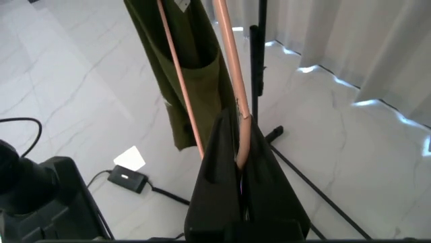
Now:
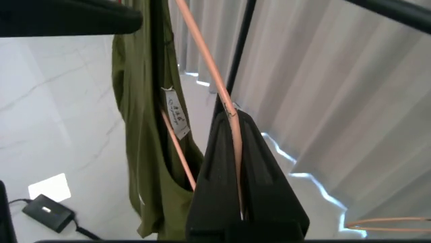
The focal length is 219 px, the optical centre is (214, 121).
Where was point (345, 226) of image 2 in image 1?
[429, 150]
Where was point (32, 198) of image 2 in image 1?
[112, 169]
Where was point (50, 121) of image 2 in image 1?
[106, 102]
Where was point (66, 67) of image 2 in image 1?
[104, 49]
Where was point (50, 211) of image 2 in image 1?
[127, 177]
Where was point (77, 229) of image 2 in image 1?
[153, 189]
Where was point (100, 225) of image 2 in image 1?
[170, 184]
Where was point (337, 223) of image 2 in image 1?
[420, 148]
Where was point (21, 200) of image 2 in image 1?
[104, 171]
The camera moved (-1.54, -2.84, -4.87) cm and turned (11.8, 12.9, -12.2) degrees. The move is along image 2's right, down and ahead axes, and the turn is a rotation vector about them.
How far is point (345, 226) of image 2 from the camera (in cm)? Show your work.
Same point in image 1: (429, 150)
Lens distortion: small
Without the rotation = (429, 150) rotated by (-11.8, -12.9, 12.2) degrees = (345, 225)
Disparity in y = 225 - 226 = -1 px, too small to triangulate
Estimated depth: about 123.3 cm
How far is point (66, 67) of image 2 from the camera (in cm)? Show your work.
Same point in image 1: (104, 49)
Lens distortion: small
Without the rotation = (104, 49) rotated by (-11.8, -12.9, 12.2) degrees = (58, 61)
Disparity in x = 58 - 66 = -8 px, too small to triangulate
Estimated depth: about 178.7 cm
